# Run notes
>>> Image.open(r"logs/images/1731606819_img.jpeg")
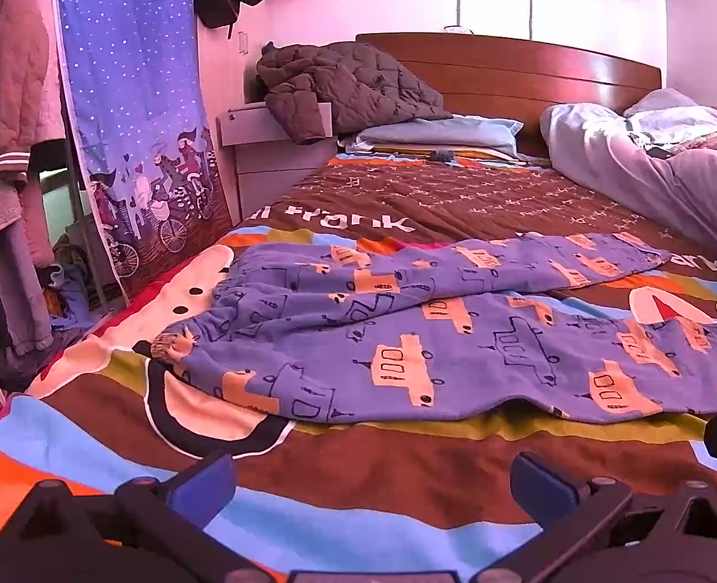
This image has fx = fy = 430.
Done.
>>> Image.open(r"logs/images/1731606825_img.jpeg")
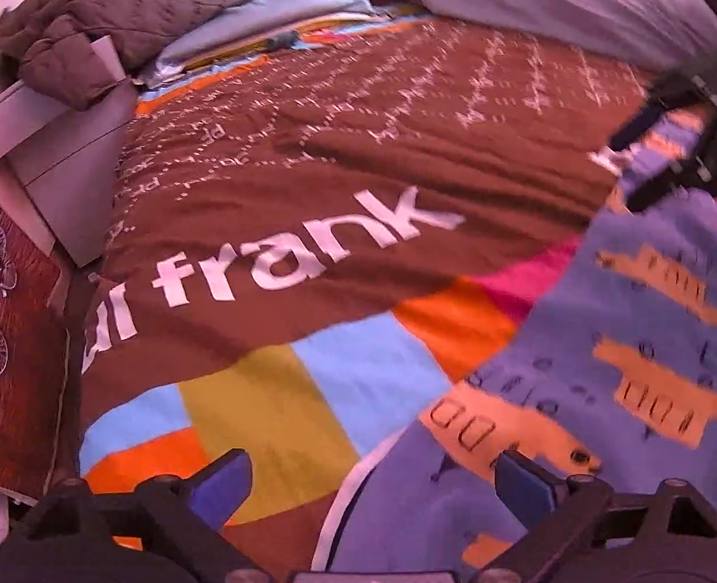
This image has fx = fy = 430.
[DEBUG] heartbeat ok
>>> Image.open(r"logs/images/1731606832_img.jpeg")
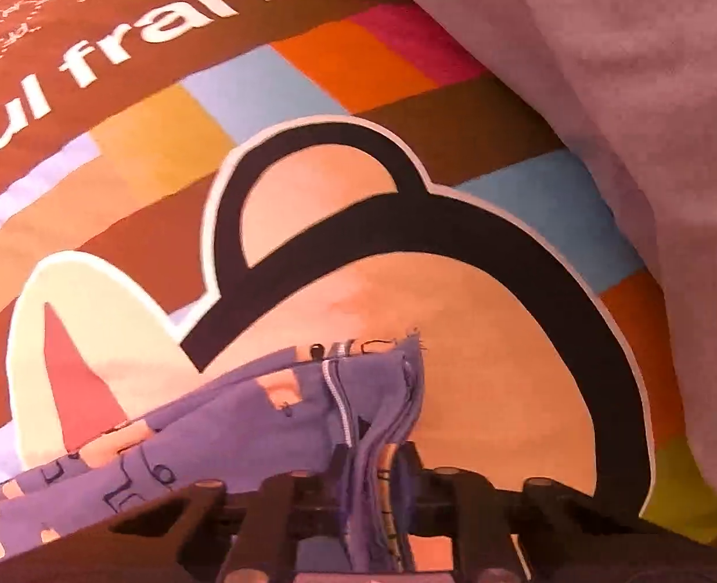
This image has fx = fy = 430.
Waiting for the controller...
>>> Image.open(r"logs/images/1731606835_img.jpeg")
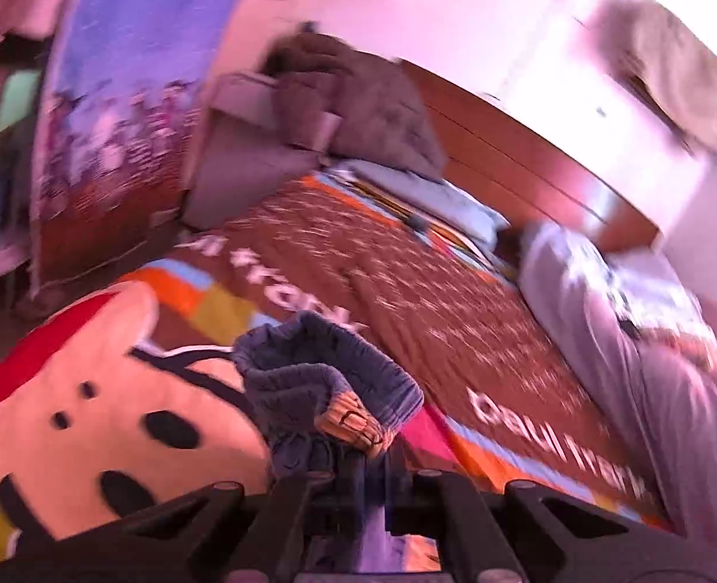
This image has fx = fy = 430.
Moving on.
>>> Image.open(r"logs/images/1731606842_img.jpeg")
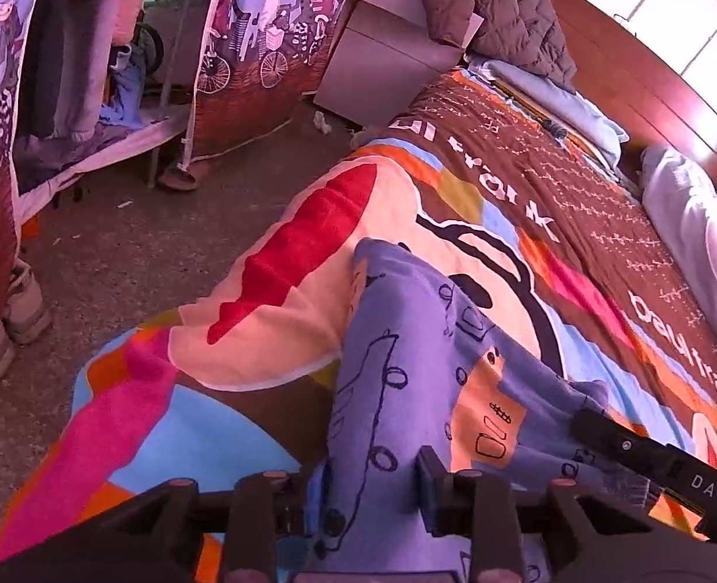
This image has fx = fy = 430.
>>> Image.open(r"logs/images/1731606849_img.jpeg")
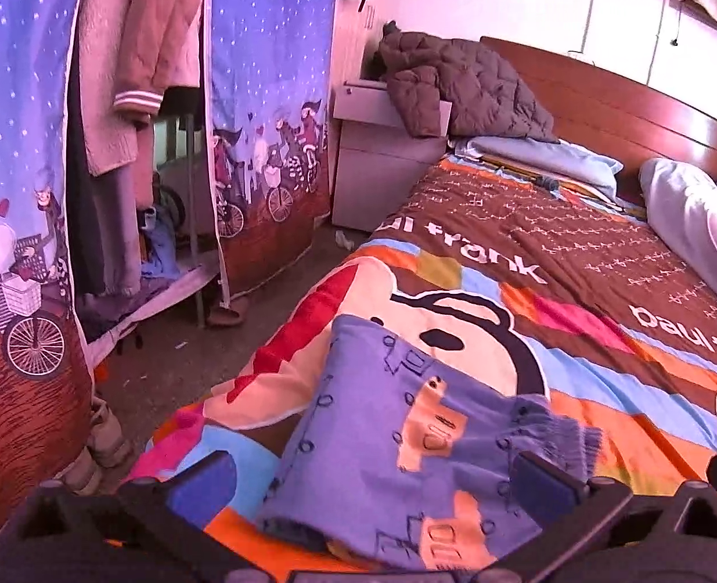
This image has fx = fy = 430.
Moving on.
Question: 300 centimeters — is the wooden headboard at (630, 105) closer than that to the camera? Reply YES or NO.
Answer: YES

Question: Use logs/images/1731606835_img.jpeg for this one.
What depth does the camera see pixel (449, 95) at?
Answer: About 166.0 centimeters

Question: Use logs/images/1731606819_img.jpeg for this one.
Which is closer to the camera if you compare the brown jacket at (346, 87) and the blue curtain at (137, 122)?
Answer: The blue curtain

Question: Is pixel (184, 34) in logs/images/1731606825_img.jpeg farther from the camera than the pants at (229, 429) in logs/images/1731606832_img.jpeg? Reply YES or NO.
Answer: YES

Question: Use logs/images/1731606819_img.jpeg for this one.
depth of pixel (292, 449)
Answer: About 23.1 centimeters

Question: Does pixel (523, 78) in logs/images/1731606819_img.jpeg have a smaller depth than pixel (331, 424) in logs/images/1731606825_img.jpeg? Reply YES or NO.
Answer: NO

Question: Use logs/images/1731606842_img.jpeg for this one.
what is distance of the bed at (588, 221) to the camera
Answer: About 75.0 centimeters

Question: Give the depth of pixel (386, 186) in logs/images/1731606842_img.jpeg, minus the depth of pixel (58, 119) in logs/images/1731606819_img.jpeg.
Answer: -25.1 centimeters

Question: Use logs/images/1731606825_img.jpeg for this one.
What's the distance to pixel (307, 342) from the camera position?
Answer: About 23.8 centimeters

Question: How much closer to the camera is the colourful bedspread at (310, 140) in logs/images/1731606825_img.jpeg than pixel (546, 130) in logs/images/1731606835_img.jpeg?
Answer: 127.8 centimeters

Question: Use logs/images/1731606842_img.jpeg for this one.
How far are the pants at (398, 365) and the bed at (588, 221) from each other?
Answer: About 74.3 centimeters

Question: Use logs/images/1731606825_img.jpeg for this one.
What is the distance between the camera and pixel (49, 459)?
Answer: About 59.3 centimeters

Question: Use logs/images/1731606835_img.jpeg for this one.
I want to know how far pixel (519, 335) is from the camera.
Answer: About 92.7 centimeters

